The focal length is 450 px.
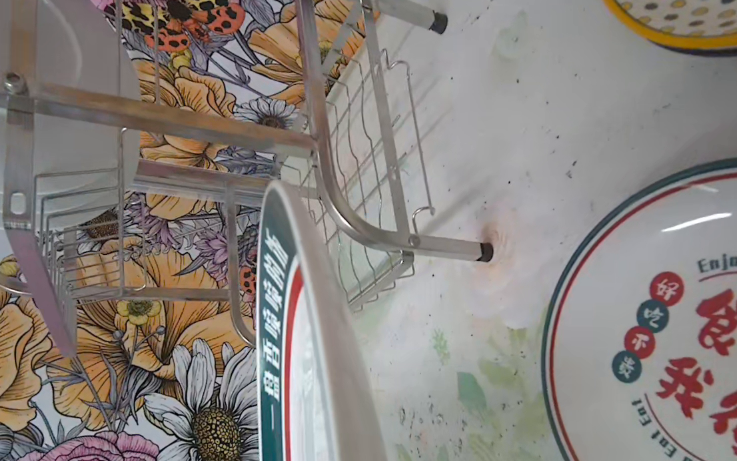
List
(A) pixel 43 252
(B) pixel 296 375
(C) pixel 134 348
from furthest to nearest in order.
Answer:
(C) pixel 134 348
(A) pixel 43 252
(B) pixel 296 375

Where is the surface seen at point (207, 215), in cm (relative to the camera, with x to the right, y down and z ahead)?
(-31.3, -1.8, 91.1)

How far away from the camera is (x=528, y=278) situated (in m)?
0.35

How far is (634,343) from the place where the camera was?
25.7cm

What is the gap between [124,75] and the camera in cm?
37.1

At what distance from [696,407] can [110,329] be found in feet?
2.69

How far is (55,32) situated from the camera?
1.079 ft

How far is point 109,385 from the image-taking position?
2.394 feet

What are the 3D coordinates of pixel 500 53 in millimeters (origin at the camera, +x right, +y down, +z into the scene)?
(114, -137, 412)

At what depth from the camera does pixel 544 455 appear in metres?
0.31

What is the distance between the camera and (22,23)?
302 mm

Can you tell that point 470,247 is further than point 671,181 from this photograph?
Yes

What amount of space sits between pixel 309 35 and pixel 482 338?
27.3 cm

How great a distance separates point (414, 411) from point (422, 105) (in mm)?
310

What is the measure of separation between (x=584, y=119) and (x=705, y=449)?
21.3 centimetres

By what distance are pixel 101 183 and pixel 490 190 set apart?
29.9 cm

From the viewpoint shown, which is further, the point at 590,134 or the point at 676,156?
the point at 590,134

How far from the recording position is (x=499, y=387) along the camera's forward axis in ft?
1.19

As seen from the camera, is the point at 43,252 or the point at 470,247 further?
the point at 470,247

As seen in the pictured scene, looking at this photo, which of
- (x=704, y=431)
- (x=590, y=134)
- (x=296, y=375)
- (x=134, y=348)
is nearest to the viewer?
(x=296, y=375)

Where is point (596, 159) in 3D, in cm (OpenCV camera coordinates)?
(15.7, -4.3, 31.4)

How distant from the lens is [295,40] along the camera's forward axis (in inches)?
25.58

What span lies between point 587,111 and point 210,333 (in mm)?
724
